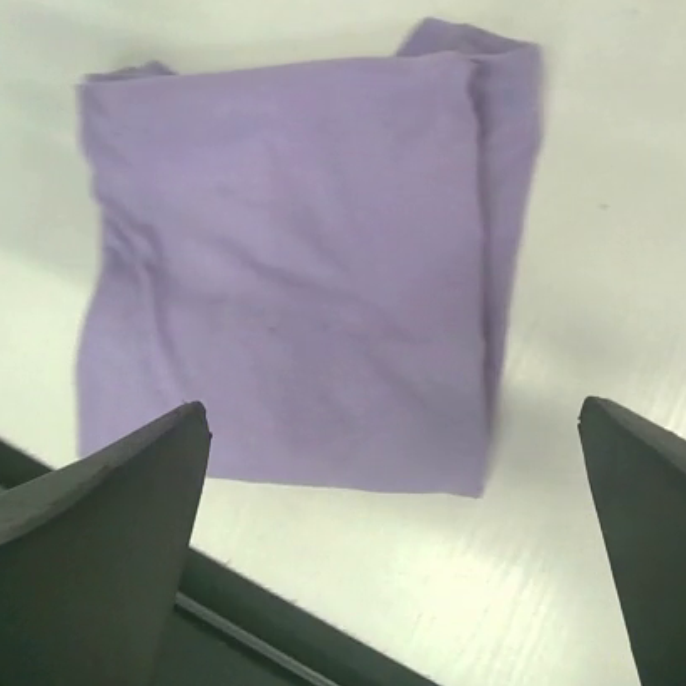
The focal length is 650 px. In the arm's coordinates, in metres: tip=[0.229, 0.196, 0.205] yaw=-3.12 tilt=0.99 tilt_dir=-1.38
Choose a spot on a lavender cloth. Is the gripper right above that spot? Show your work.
Lavender cloth: pixel (313, 221)
Spot straight below the gripper: (490, 404)
Offset right in the picture ≈ -0.093 m
Offset up in the picture ≈ 0.098 m
Picture right, in the arm's axes = (cos(yaw), sin(yaw)) = (cos(-3.12), sin(-3.12)) = (-1.000, -0.022)
Picture up, in the arm's axes = (-sin(yaw), cos(yaw)) = (0.022, -1.000)
Move = offset right × picture right + offset up × picture up = -0.093 × (-1.000, -0.022) + 0.098 × (0.022, -1.000) = (0.095, -0.096) m
Goal = tip + move = (0.229, 0.196) + (0.095, -0.096) = (0.324, 0.100) m
Length of the move = √(0.095² + (-0.096)²) = 0.135 m
Lined up (within 0.02 m)? 0.135 ≥ 0.02, so no
